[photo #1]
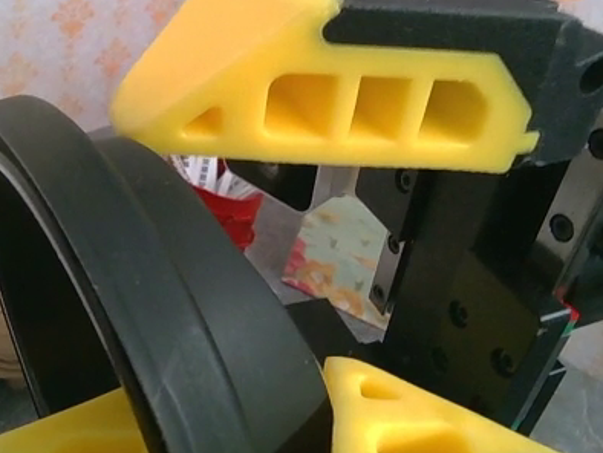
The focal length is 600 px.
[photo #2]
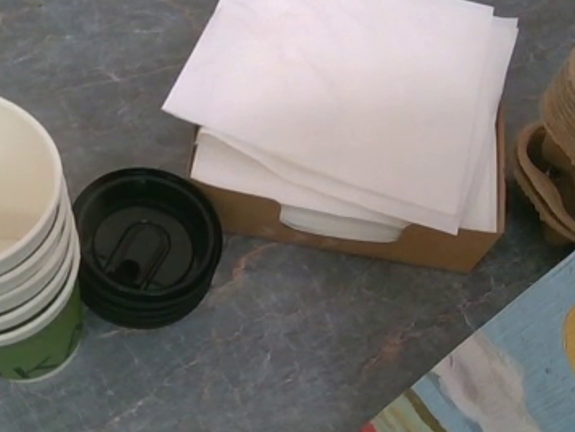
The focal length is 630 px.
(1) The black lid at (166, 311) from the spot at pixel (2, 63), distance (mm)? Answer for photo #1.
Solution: 632 mm
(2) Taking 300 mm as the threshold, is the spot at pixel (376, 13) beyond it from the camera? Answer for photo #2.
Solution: yes
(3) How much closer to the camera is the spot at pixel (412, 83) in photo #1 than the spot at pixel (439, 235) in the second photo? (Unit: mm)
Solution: 323 mm
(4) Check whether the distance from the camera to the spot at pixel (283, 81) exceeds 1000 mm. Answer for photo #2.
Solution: no
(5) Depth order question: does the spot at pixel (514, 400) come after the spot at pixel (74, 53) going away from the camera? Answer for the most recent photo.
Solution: no
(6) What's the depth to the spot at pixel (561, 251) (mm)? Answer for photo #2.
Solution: 474 mm
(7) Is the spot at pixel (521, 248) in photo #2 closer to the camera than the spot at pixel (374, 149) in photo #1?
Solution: no
